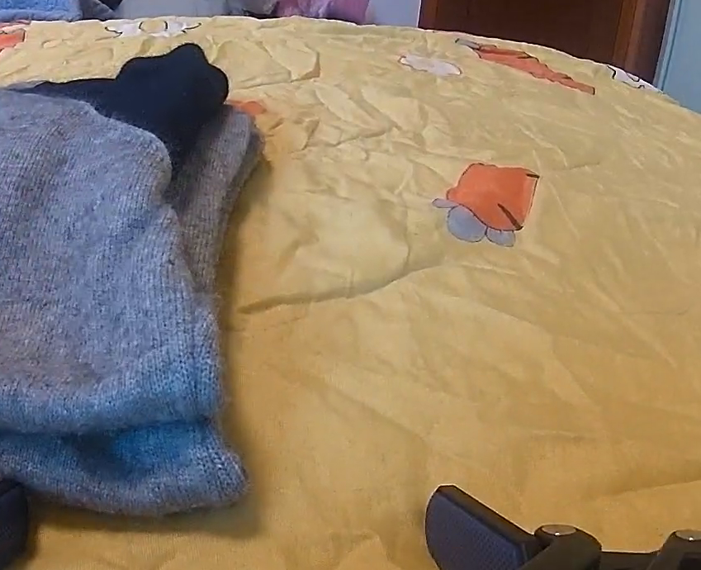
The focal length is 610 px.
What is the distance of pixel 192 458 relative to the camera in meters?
0.129

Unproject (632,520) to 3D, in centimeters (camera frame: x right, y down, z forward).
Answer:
(8.4, 6.3, 15.4)

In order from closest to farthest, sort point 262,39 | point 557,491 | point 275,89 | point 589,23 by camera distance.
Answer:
point 557,491
point 275,89
point 262,39
point 589,23

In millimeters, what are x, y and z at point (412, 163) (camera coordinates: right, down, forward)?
(36, -67, 340)

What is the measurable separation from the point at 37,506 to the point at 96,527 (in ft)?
0.053

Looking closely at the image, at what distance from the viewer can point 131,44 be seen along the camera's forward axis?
1.709 ft

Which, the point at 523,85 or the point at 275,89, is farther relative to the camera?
the point at 523,85

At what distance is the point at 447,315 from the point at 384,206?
0.281ft

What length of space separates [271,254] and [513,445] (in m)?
0.120

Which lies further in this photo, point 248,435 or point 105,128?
point 105,128

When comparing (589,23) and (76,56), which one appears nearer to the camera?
(76,56)

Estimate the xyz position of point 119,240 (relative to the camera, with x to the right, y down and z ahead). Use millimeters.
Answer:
(-63, -13, 162)

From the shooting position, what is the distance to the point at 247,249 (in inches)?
9.53

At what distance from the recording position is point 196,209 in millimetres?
205

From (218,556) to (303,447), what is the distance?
0.041 metres

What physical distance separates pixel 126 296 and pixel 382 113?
0.308 m

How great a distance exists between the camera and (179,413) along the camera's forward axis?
0.128m

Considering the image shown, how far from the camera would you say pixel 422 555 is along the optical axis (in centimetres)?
13.9

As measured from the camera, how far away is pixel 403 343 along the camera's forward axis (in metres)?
0.206

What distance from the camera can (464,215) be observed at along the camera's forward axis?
11.47 inches

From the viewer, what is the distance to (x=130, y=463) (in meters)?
0.131

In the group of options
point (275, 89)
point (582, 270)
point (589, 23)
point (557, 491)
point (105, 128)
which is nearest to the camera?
point (557, 491)

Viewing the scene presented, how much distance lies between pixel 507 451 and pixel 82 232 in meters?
0.143
